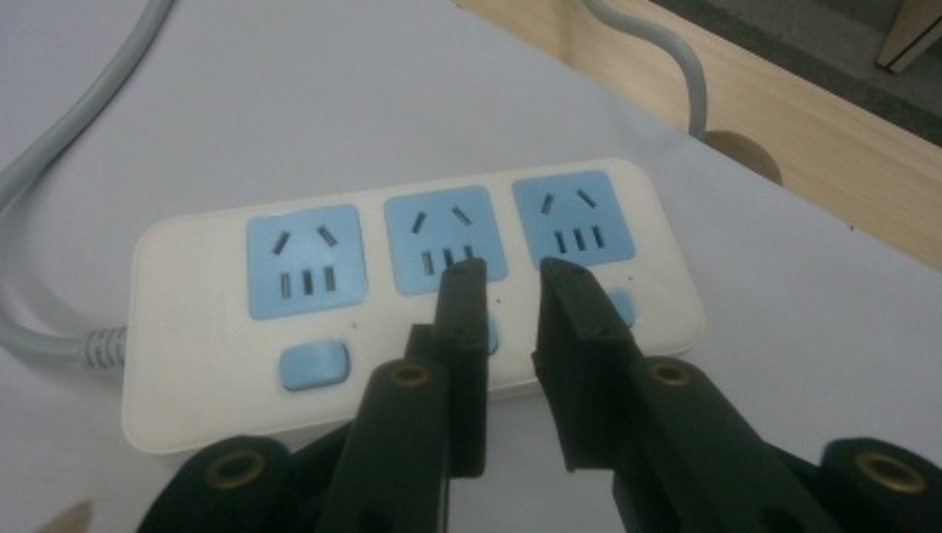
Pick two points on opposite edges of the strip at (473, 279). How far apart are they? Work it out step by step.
True size ~ 16.3 cm
Opposite edges: (128, 345), (673, 241)
Apparent size = sqrt((673 - 128)**2 + (345 - 241)**2) = 555 px
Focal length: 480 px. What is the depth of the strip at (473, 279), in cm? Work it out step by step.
Depth = focal length * true size / apparent size = 480 * 16.3 / 555 = 14.1 cm
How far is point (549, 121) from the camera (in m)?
0.210
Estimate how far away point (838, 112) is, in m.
0.256
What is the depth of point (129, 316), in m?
0.134
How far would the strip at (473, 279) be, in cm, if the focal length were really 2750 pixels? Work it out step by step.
Depth = focal length * true size / apparent size = 2750 * 16.3 / 555 = 80.8 cm
